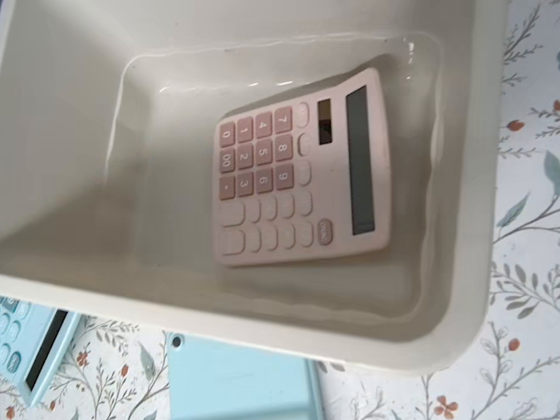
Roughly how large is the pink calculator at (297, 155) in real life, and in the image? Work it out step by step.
True span ~ 11.8 cm
Endpoints: (292, 98), (307, 259)
Span in the image = sqrt((307 - 292)**2 + (259 - 98)**2) = 162 px
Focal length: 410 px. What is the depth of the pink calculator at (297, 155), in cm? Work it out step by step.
Distance = focal length * true span / span in the image = 410 * 11.8 / 162 = 29.9 cm
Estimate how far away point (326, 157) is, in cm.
30.2
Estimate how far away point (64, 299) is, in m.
0.224
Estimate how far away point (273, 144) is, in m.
0.325
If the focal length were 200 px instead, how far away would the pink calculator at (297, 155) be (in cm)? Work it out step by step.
Distance = focal length * true span / span in the image = 200 * 11.8 / 162 = 14.6 cm
